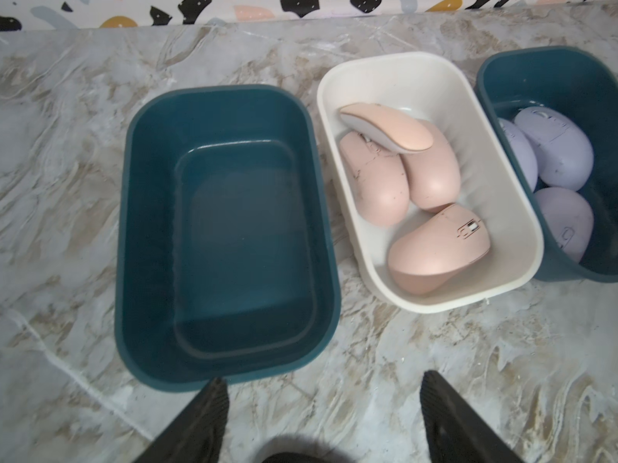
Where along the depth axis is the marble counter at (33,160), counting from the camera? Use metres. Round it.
Estimated at 0.30 m.
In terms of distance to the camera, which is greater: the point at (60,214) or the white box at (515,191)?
The point at (60,214) is the more distant one.
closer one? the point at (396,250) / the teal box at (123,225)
The teal box at (123,225) is nearer the lens.
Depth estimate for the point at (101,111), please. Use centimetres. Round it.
It's roughly 32 cm from the lens.
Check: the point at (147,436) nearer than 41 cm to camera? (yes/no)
Yes
